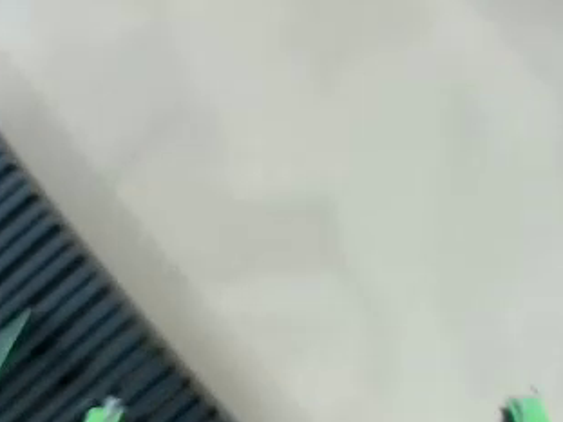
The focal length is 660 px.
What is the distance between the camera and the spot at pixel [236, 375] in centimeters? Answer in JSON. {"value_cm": 27.3}
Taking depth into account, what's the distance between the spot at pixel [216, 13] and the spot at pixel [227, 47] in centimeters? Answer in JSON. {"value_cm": 1.7}
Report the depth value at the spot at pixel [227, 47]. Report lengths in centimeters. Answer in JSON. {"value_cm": 28.4}
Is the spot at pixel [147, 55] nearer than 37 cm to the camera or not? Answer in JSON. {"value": true}
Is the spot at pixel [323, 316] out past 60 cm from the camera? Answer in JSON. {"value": false}
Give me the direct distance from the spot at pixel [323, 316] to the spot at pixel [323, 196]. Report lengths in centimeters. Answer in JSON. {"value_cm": 5.1}
